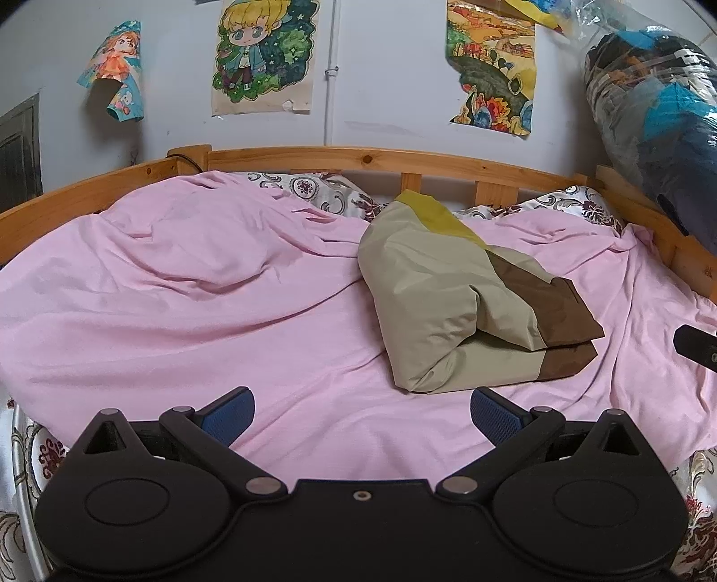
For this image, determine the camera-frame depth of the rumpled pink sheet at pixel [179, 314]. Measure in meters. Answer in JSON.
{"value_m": 0.30}
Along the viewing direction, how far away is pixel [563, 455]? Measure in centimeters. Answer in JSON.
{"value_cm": 8}
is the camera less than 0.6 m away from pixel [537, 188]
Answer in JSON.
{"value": false}
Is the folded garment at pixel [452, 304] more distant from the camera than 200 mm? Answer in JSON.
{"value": true}
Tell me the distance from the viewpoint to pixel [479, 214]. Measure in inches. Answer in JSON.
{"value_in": 29}
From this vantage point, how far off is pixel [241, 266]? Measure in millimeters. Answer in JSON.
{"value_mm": 402}
